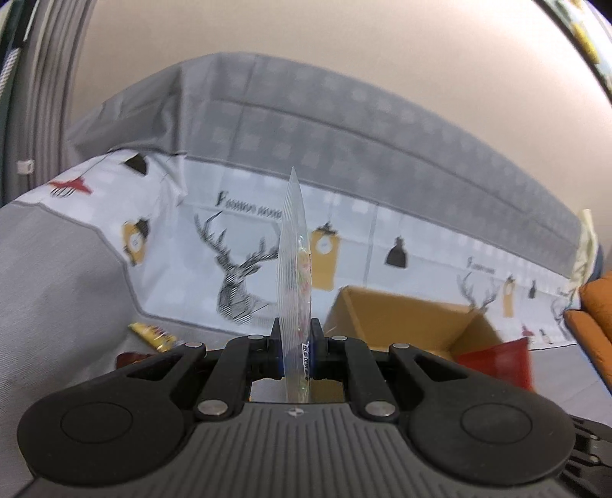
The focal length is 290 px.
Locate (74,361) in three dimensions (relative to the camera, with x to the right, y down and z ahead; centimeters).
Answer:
(-22.6, 10.6, 20.5)

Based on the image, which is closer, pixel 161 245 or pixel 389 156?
pixel 161 245

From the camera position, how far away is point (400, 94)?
64.4 centimetres

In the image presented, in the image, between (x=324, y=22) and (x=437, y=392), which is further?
(x=324, y=22)

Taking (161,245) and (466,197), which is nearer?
(161,245)

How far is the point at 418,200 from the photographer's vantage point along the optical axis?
603 mm

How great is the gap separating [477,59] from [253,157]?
30.38 inches

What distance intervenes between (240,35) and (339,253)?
601mm

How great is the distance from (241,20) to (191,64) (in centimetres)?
25.1

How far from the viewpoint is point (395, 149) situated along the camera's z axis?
0.57 m

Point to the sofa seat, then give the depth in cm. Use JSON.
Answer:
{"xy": [57, 287], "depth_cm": 18.6}

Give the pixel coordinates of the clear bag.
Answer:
(292, 249)

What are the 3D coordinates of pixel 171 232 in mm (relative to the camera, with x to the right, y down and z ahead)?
(-235, -43, 484)

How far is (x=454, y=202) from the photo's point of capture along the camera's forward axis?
0.62 meters

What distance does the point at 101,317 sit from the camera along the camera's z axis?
26.1 centimetres

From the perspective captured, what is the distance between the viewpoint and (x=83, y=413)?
47mm

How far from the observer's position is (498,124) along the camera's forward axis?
0.68 meters

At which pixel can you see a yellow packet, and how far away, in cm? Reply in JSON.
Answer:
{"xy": [152, 335], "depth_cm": 33.0}

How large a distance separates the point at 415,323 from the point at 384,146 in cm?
37.1

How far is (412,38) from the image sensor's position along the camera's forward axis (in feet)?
1.87
